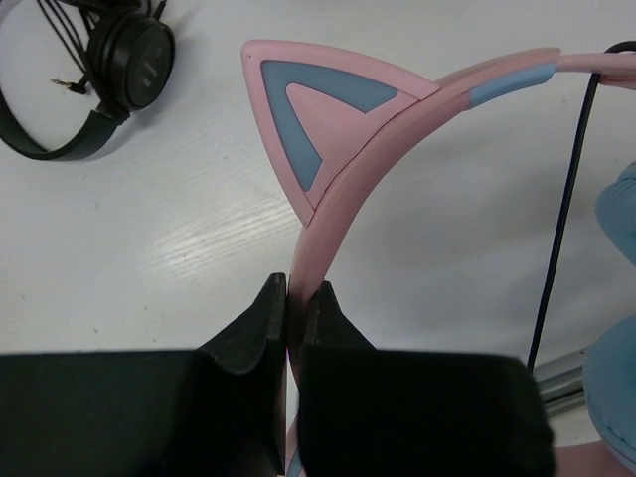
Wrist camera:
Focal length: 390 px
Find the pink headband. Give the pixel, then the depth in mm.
(348, 179), 111 millimetres

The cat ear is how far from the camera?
It's roughly 105 millimetres from the lens.

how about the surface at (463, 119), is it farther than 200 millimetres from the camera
yes

